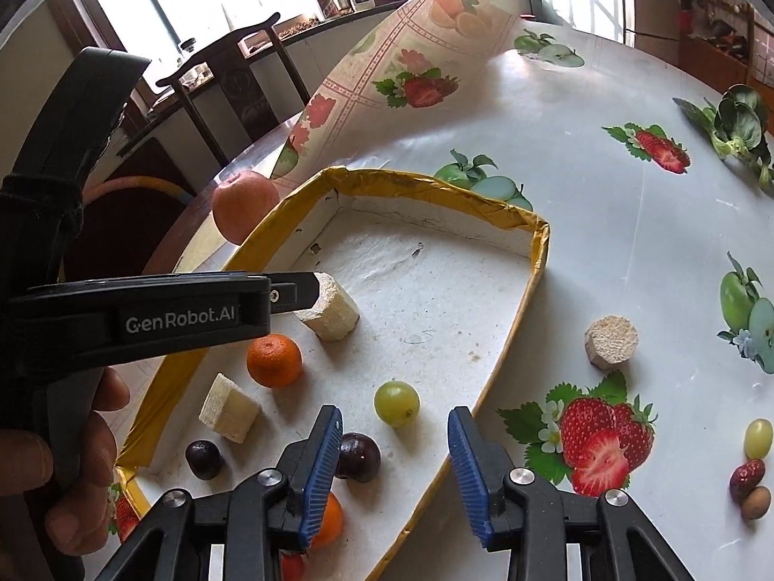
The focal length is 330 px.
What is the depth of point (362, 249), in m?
0.249
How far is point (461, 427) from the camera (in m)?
0.104
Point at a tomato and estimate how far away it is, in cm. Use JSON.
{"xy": [331, 525], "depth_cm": 14.2}
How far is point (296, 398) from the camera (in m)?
0.204
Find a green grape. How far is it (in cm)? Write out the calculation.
Pixel: (397, 399)
Edge pixels: (380, 386), (413, 419)
Apparent span = sqrt((413 - 380)^2 + (419 - 386)^2) = 47 px
Real span: about 2.4 cm
Depth = focal length * real span / apparent span = 330 * 2.4 / 47 = 16.9 cm
